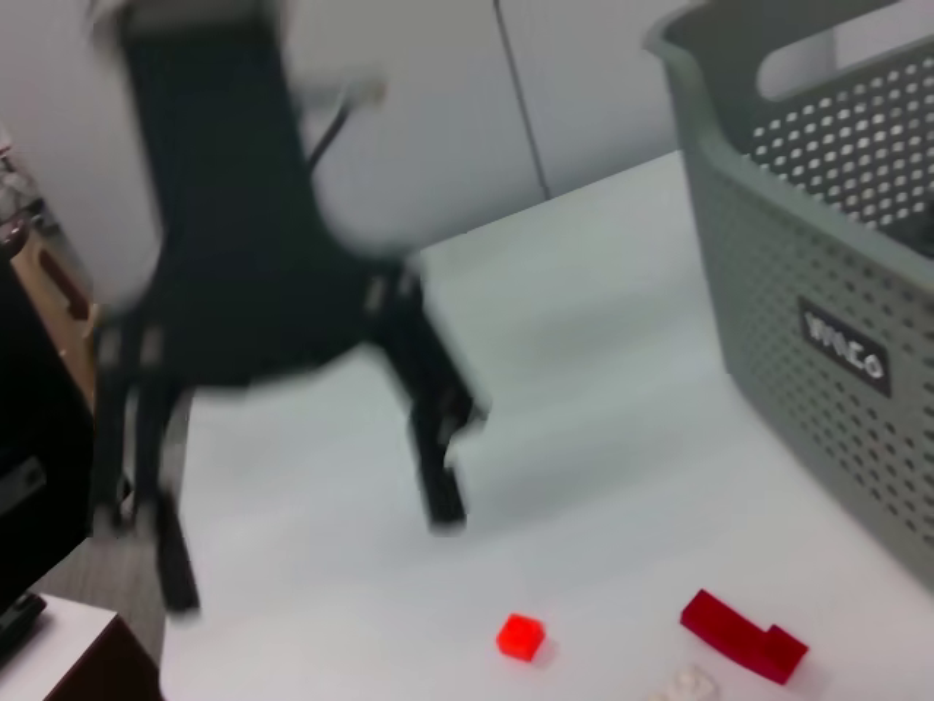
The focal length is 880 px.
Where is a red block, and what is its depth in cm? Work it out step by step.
Pixel: (520, 638)
Edges: (501, 630), (541, 644)
Apparent size = sqrt((541 - 501)^2 + (644 - 630)^2) = 42 px
True size: about 1.9 cm
Distance from the camera = focal length * true size / apparent size = 880 * 1.9 / 42 = 39.8 cm
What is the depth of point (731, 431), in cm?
46.8
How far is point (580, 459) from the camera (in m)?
0.486
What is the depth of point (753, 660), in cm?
35.0
